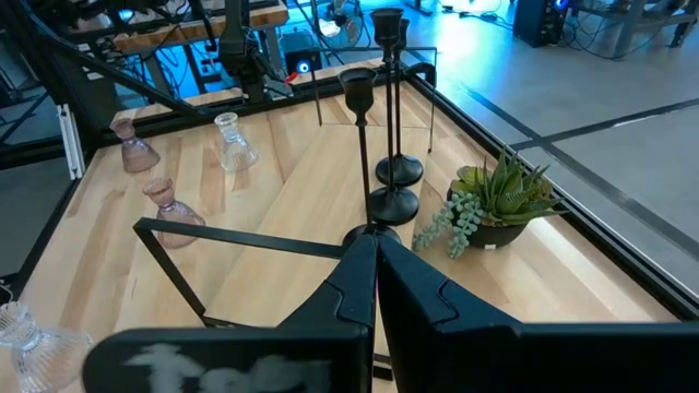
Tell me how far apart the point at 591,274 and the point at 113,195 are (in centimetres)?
73.7

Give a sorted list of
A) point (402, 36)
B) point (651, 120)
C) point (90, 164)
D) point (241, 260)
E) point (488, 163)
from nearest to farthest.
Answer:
point (402, 36) < point (241, 260) < point (488, 163) < point (90, 164) < point (651, 120)

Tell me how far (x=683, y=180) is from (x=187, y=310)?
2.236 meters

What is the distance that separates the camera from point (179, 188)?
0.622 metres

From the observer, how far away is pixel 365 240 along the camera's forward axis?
10.1 centimetres

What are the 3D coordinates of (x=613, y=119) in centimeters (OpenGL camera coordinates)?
(164.0, 47.8, -216.6)

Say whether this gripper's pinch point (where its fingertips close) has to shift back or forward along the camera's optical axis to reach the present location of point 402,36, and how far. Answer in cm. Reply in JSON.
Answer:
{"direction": "forward", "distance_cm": 25.2}

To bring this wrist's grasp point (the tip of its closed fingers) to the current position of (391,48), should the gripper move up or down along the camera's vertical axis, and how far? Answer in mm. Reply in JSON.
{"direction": "up", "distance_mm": 164}

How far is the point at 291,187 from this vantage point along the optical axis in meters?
0.521

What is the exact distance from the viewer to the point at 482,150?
623 millimetres

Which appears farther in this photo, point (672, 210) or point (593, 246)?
point (672, 210)

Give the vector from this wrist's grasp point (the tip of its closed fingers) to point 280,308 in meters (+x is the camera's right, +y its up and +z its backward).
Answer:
(-0.079, -0.096, -0.255)

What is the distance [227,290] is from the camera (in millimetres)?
387

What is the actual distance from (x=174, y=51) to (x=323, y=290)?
2.039 metres

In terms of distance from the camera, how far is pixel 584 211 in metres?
0.464

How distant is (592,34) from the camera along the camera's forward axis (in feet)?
10.364

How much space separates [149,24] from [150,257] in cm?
145.2

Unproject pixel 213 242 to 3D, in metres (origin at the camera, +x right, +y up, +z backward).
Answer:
(-0.192, -0.066, -0.509)

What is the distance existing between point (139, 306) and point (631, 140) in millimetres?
2474

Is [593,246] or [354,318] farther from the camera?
[593,246]

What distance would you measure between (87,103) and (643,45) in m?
3.928

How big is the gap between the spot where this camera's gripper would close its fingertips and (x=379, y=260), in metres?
0.017

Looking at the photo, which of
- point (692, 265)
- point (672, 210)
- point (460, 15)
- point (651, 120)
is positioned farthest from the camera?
point (460, 15)

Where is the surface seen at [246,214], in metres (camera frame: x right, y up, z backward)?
(-0.156, -0.027, -0.551)

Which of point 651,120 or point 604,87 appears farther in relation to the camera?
point 604,87

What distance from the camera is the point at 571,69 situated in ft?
9.138

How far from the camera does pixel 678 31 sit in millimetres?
2834
